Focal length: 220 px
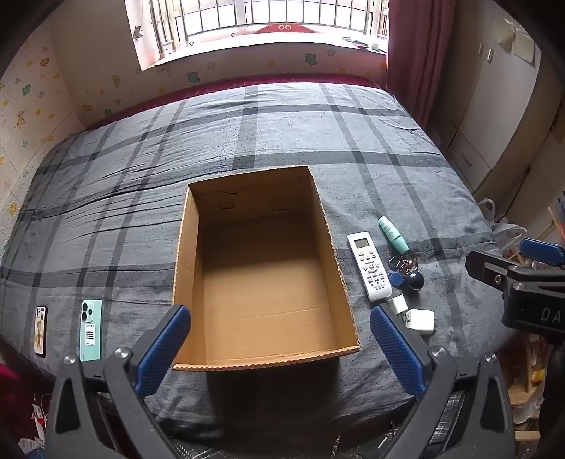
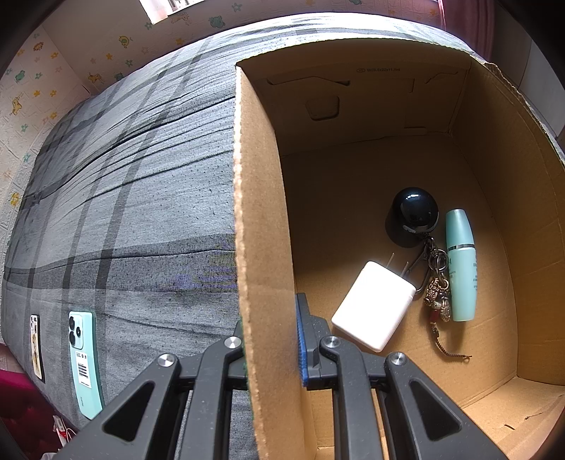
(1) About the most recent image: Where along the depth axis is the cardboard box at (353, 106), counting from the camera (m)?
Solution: 0.161 metres
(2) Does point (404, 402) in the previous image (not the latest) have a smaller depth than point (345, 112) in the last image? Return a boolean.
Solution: false
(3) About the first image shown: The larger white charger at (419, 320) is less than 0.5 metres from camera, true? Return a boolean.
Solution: true
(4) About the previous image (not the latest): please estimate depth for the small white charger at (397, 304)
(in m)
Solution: 0.326 metres
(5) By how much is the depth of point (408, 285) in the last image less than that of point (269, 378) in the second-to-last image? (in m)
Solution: 0.165 metres
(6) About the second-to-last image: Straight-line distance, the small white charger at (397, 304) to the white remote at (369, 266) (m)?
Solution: 0.086 metres
